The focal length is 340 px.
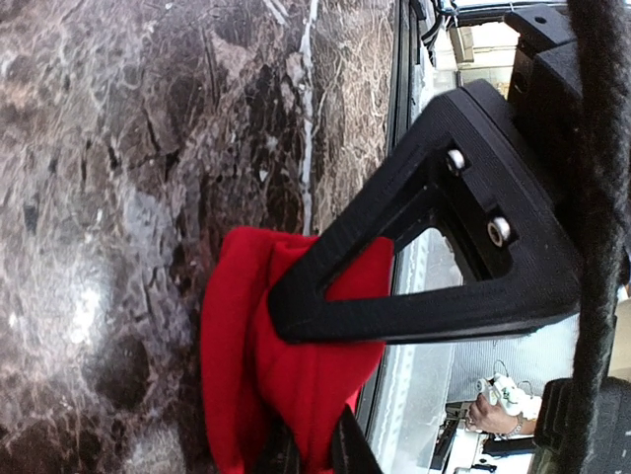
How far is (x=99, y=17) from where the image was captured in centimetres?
5.0

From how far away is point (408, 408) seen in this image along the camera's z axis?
0.27 meters

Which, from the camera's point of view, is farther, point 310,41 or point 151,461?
point 310,41

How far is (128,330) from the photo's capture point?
0.203ft

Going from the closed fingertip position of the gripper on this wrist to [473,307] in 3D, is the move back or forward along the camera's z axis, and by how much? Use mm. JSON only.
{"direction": "back", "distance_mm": 23}

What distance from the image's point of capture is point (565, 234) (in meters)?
0.06

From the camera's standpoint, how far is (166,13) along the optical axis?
0.06m

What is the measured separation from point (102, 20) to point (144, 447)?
0.308 ft

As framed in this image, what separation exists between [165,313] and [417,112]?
263 millimetres

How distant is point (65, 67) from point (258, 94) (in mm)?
59

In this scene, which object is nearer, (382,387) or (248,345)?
(248,345)

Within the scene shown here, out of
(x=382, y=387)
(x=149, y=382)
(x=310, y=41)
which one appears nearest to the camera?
(x=149, y=382)

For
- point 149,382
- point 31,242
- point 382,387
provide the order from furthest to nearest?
point 382,387
point 149,382
point 31,242

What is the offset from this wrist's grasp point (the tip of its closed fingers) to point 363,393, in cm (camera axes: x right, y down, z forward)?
(3.0, 3.7, 8.8)

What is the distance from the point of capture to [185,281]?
0.08 meters

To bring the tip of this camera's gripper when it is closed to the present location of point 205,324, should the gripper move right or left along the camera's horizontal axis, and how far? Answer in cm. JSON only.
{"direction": "left", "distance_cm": 2.7}

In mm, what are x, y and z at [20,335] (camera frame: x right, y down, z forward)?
(-49, 17, 42)

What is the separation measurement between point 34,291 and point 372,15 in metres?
0.23

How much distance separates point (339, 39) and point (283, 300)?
128 mm

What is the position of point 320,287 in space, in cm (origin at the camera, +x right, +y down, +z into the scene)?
(0.4, 1.3, 8.9)

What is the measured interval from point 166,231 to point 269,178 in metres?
0.04

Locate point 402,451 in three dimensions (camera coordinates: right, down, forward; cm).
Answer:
(9.1, 20.4, 27.2)

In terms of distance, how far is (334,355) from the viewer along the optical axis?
0.272ft

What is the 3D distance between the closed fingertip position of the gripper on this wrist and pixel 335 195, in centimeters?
8.7

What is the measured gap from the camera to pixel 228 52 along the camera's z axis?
0.274 feet

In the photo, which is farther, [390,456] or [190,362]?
[390,456]

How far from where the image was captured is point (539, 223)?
0.201 ft
